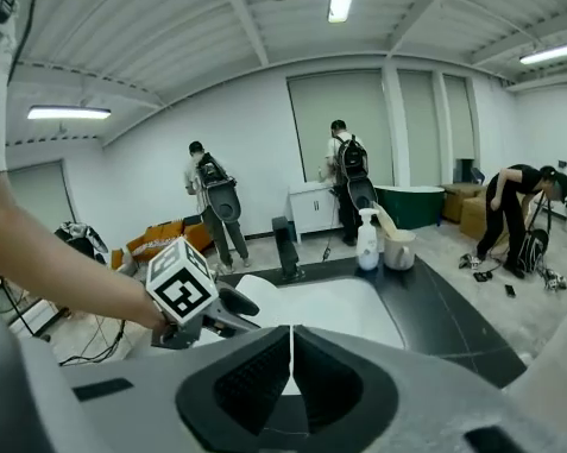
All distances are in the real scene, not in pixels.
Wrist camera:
Checking: how far is point (158, 192) from point (432, 145)?
532 cm

Checking: how far is point (170, 92) from point (237, 151)?
168 cm

Checking: how far is point (183, 111) from point (420, 108)?
420 cm

